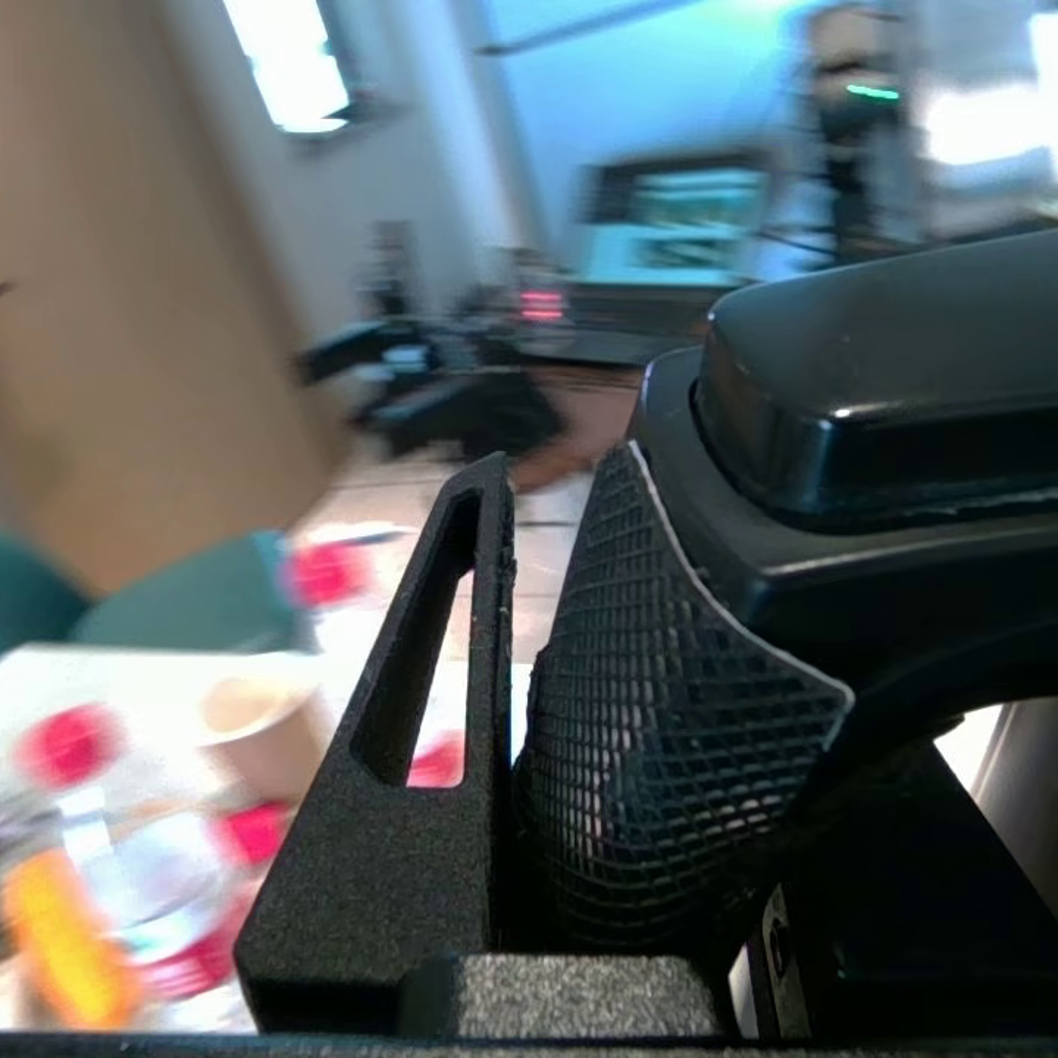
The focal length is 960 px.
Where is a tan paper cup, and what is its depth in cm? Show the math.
Position in the image: (262, 714)
Edge pixels: (257, 796), (270, 679)
Apparent size = sqrt((270 - 257)^2 + (796 - 679)^2) = 118 px
True size: about 7.4 cm
Depth = focal length * true size / apparent size = 960 * 7.4 / 118 = 60.2 cm
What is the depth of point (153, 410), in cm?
266.0
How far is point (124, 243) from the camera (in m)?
2.592
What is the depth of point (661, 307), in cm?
134.2
